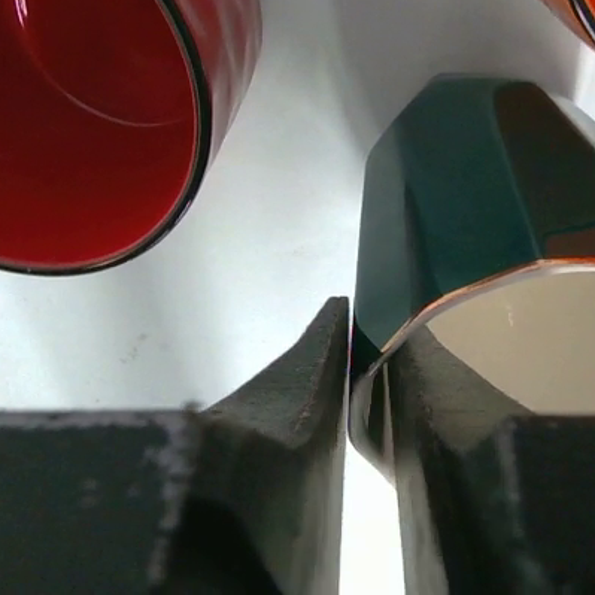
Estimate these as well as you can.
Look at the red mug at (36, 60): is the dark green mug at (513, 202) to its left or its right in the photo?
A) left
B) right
B
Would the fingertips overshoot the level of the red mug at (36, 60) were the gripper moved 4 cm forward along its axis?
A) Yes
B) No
B
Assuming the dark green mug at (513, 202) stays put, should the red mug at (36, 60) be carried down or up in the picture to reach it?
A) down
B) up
A
